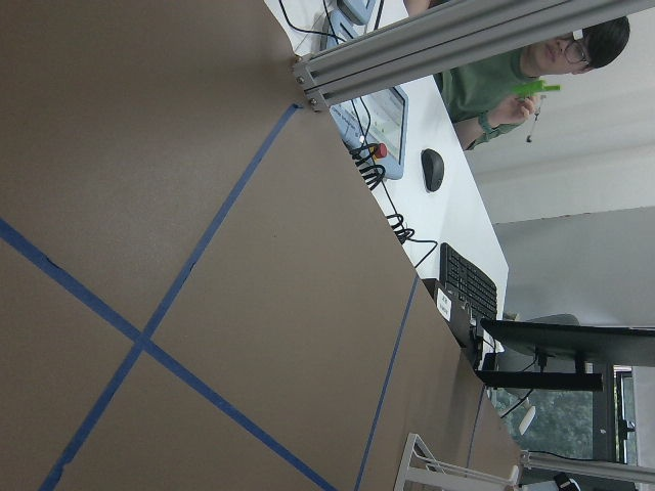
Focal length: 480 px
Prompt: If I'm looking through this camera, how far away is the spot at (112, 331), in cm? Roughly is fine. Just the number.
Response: 37

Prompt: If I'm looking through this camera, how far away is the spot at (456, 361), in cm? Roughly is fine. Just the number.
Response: 97

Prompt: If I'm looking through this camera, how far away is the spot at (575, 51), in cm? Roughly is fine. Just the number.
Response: 131

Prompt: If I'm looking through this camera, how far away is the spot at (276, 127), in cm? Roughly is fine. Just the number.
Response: 56

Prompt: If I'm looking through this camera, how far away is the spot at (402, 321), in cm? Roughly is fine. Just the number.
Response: 79

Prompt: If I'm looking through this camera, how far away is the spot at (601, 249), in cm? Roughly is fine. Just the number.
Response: 228

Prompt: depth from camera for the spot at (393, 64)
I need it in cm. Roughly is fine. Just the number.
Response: 54

